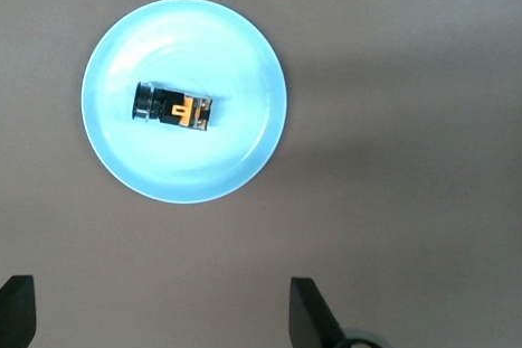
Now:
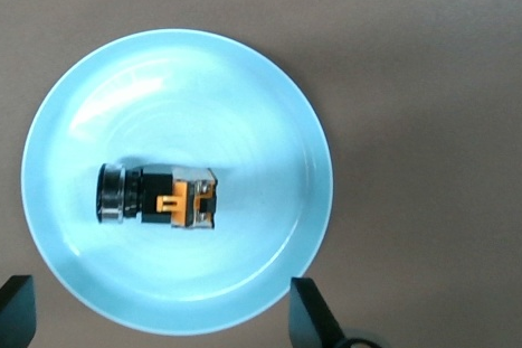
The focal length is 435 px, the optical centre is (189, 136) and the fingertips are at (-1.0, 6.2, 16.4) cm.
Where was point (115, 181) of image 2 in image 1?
[147, 92]
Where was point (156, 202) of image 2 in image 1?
[172, 108]
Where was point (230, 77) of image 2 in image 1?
[229, 37]
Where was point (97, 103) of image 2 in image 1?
[138, 43]
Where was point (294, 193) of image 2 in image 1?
[260, 119]
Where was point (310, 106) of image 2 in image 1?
[277, 63]
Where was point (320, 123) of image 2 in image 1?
[283, 75]
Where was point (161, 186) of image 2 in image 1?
[176, 99]
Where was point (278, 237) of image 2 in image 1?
[246, 148]
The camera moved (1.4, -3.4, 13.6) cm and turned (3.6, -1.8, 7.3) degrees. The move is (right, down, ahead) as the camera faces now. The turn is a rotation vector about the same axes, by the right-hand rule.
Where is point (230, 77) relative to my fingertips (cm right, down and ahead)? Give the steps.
In image 1: (229, 37)
Lens distortion: small
Corrected for the turn = (229, 37) rotated by (-3.6, 1.8, -7.3) degrees = (231, 60)
Parallax in y = 60 - 77 = -17 px
Pixels from centre = 60 - 136 = -76 px
Depth = (focal length * move down - pixels from centre * move ahead) / parallax = (435 * (-3.4) - (-76) * 13.6) / (-17) = (-1479 - (-1033.6)) / (-17) = -445.4 / (-17) = 26.2 cm
Right of the camera = (x - centre x) * depth / focal length = (230 - 189) * 26.2 / 435 = 2.5 cm
Down from the camera = (y - centre y) * depth / focal length = (77 - 136) * 26.2 / 435 = -3.6 cm
Offset = (right, down, depth) - fingertips = (2.5, -3.6, 26.2) - (-1.0, 6.2, 16.4) = (3.5, -9.8, 9.8) cm
If I closed now, would that point be between the fingertips? no
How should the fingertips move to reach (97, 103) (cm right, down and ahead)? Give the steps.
In image 1: (138, 43)
Lens distortion: small
Corrected for the turn = (138, 43) rotated by (-3.6, 1.8, -7.3) degrees = (143, 78)
Parallax in x = 143 - 97 = 46 px
Pixels from centre = 143 - 189 = -46 px
Depth = (focal length * move right - pixels from centre * move ahead) / parallax = (435 * 1.4 - (-46) * 13.6) / 46 = (609 - (-625.6)) / 46 = 1234.6 / 46 = 26.8 cm
Right of the camera = (x - centre x) * depth / focal length = (97 - 189) * 26.8 / 435 = -5.7 cm
Down from the camera = (y - centre y) * depth / focal length = (103 - 136) * 26.8 / 435 = -2.0 cm
Offset = (right, down, depth) - fingertips = (-5.7, -2.0, 26.8) - (-1.0, 6.2, 16.4) = (-4.7, -8.2, 10.4) cm
If I closed now, would that point be between the fingertips? no
